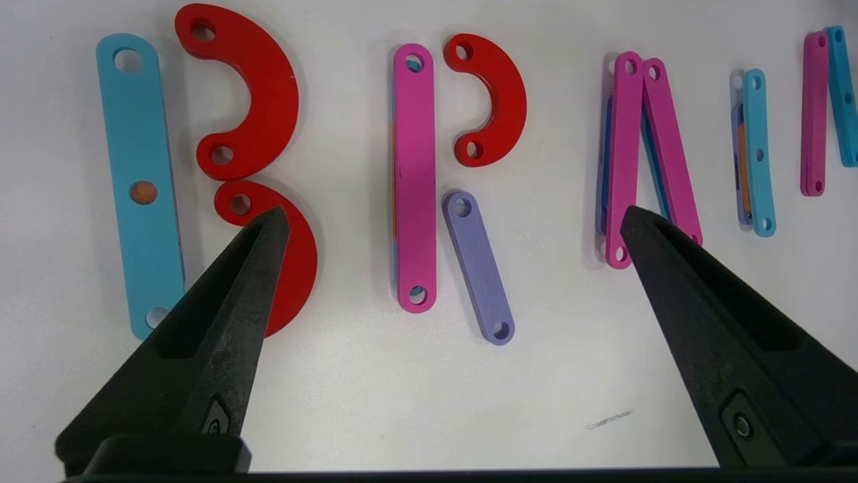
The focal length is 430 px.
[request] If this photo were converted to a disparity image with closer points shown lighter, which would be lighter, the long pink strip located at (627, 79) or the blue strip located at (132, 101)?
[reply] The blue strip.
[request] Drag the long pink strip located at (627, 79) horizontally toward the nearest side edge of the frame. Which of its sides is at the back, right or left?
[reply] Left.
[request] Which side of the image centre is crowded by the blue strip located at (132, 101), left or right?
[reply] Left.
[request] Would a hand coming straight in from the right edge of the frame pass the blue strip located at (132, 101)'s horizontal position before reaching the long pink strip located at (627, 79)'s?
[reply] No.
